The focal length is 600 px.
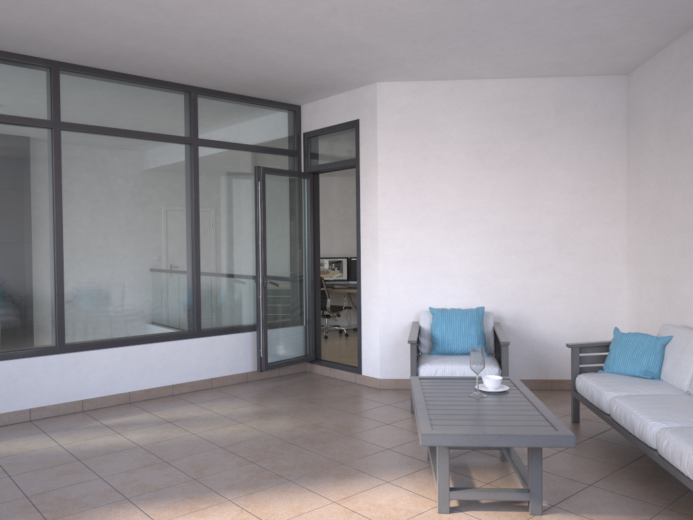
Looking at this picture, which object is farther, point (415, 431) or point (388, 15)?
point (415, 431)

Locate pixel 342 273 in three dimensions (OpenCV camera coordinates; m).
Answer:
(-0.08, 0.23, 10.43)

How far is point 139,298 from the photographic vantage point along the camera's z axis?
5.40 m

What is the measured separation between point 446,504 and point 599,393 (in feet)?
5.16

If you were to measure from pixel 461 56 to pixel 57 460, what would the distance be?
420cm

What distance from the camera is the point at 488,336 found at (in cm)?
530

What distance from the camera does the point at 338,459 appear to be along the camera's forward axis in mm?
3821

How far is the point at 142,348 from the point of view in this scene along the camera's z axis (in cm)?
536

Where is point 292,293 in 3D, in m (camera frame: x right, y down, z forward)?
(-0.56, 0.35, 6.25)

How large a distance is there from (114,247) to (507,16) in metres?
3.68

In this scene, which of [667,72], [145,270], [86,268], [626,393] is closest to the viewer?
[626,393]

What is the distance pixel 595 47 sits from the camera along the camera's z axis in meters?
4.73

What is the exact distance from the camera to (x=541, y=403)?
3.31 metres

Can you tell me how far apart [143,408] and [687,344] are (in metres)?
4.20

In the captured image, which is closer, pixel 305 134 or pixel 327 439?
pixel 327 439

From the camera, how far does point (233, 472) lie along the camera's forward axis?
3612 millimetres

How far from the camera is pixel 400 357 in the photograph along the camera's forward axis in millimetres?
5684

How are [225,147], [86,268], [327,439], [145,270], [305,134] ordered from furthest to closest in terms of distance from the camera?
[305,134], [225,147], [145,270], [86,268], [327,439]

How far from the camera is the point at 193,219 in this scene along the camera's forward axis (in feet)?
18.8

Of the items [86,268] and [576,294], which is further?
[576,294]

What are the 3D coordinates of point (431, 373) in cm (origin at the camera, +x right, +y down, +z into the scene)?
(68, 91, 484)

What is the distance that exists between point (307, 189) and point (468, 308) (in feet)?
6.93

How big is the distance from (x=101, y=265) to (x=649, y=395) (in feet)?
14.2
